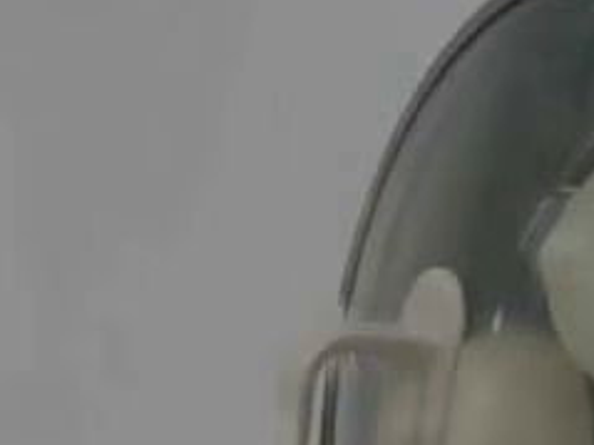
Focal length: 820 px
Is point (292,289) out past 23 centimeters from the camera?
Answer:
yes
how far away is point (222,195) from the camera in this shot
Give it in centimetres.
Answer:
about 52.4 centimeters
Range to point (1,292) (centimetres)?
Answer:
about 47.8 centimeters
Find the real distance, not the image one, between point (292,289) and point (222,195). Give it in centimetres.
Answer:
about 7.8 centimeters
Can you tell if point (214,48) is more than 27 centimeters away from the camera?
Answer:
yes
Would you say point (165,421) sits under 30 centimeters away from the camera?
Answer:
no
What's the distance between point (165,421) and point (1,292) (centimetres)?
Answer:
about 13.6 centimeters
